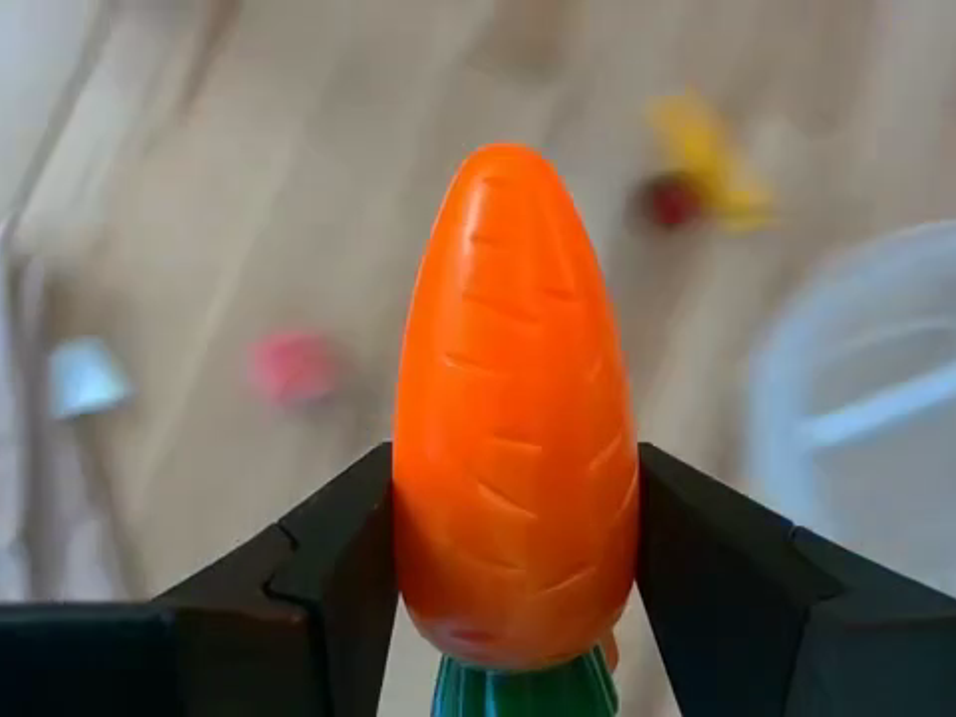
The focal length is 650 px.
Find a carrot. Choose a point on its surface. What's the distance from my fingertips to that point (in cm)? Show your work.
Where the fingertips would meet: at (527, 477), depth ~ 11.0 cm
Carrot: at (512, 435), depth ~ 8.4 cm
Ahead = object depth - fingertip depth = 8.4 - 11.0 = -2.6 cm
Right of the fingertips ~ -0.4 cm
Down from the fingertips ~ -1.0 cm
Total distance = sqrt(ahead**2 + right**2 + down**2) = sqrt((-2.6)**2 + (-0.4)**2 + (-1.0)**2) = 2.8 cm
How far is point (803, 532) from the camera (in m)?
0.074
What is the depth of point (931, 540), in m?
0.272
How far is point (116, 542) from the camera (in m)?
0.244
